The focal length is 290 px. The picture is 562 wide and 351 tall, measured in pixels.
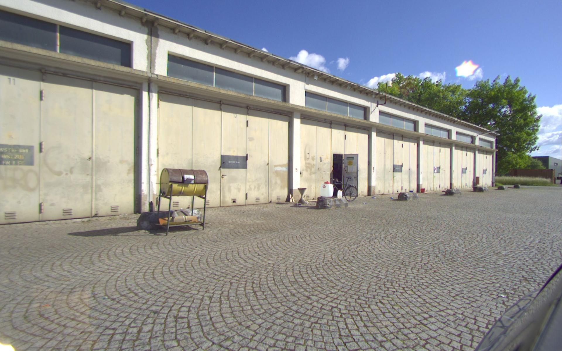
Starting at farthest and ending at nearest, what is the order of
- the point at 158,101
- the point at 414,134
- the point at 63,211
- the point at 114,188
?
the point at 414,134, the point at 158,101, the point at 114,188, the point at 63,211

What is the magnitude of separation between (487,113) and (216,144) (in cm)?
3462

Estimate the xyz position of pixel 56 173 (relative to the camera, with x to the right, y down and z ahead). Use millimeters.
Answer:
(-5552, 30, 7291)

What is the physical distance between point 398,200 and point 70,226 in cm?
1281

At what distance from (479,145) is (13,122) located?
1295 inches

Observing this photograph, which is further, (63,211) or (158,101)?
(158,101)

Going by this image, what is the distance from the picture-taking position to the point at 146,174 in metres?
8.51

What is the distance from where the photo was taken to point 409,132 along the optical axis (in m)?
18.7

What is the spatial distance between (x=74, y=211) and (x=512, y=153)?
40.4 m

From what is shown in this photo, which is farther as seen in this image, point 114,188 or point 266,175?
point 266,175

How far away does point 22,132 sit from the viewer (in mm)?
6883

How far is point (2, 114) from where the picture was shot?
6.64 metres

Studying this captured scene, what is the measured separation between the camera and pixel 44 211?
7.13 metres

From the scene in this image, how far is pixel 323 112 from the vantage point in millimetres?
13201

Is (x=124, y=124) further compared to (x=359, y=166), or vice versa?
(x=359, y=166)

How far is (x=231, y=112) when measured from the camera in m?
10.5

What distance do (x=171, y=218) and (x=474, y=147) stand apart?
97.2ft

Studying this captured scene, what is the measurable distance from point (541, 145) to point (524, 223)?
3714 centimetres

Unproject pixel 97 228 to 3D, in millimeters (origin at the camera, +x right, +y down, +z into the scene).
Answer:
(-4130, 1246, 6675)

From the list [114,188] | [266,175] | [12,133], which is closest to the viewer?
[12,133]

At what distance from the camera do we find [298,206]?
1082cm

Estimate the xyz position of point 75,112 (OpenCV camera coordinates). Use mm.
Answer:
(-5220, -1497, 7526)

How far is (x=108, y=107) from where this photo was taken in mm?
8010
